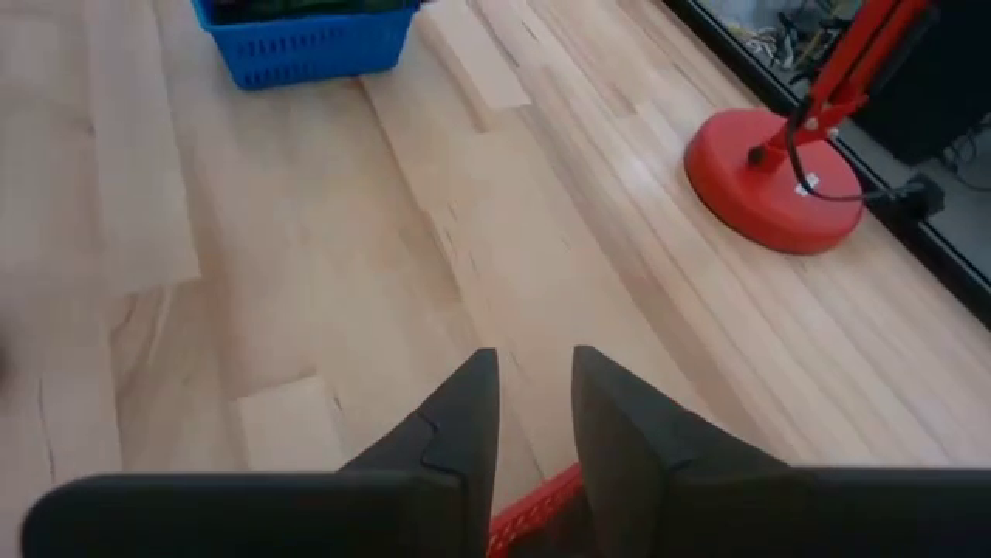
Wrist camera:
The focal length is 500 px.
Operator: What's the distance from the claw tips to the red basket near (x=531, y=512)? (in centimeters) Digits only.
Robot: 11.9
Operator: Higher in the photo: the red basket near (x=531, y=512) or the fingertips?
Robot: the fingertips
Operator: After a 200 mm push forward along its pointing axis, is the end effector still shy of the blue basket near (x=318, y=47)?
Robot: yep
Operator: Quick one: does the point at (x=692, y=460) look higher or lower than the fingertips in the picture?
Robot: lower
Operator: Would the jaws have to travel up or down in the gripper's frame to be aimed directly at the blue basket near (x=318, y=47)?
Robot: up
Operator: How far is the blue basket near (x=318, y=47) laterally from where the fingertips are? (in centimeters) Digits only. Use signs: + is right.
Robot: -13.8
